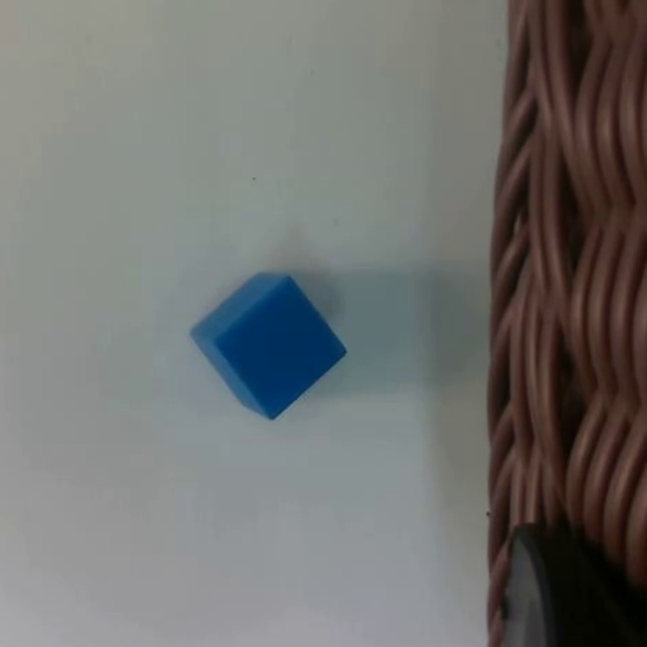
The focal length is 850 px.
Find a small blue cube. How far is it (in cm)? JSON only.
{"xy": [267, 346], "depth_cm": 24.4}
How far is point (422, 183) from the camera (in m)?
0.281
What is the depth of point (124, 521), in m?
0.258
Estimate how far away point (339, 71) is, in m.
0.269
